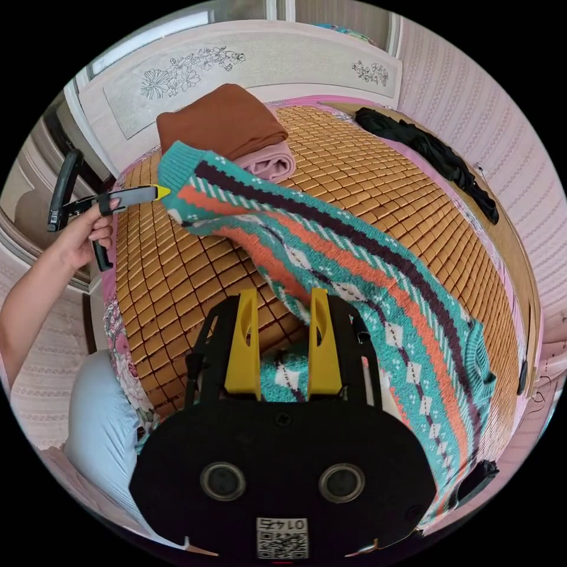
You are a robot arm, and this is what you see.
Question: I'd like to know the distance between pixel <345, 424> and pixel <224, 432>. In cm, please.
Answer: 3.9 cm

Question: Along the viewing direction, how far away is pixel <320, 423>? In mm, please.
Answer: 42 mm

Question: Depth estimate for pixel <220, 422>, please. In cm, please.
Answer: 4.2 cm

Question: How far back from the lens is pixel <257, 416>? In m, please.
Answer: 0.045 m

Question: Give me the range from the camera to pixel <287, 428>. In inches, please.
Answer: 1.6 in

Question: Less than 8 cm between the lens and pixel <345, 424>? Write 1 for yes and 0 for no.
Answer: 1

